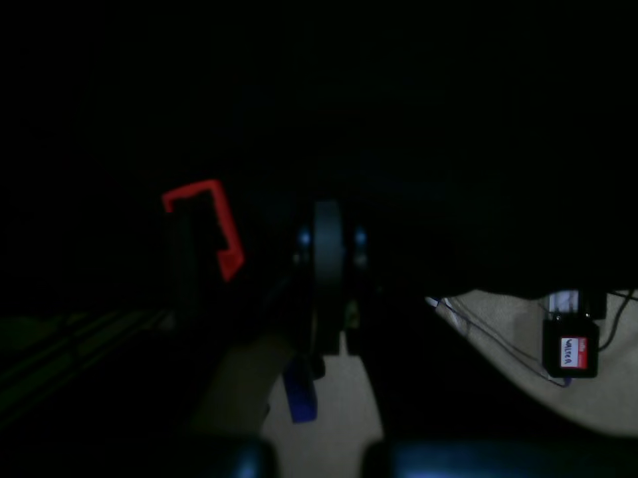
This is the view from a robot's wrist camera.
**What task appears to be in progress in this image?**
Possibly handling a large dark object

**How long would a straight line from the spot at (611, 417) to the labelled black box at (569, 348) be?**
23.9 cm

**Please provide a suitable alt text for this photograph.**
A dark close-up view shows a large black area with a bent red shape, above a grey surface with cables and a small black device.

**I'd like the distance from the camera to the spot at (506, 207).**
15.4 cm

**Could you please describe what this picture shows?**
The picture is mostly filled by a very dark expanse bearing a bent red shape, with blurred gripper parts in the foreground and a grey surface below holding a blue object, some cables and a black device with a red and white label.

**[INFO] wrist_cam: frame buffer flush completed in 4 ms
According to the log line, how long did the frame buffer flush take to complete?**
The frame buffer flush took 4 ms to complete.

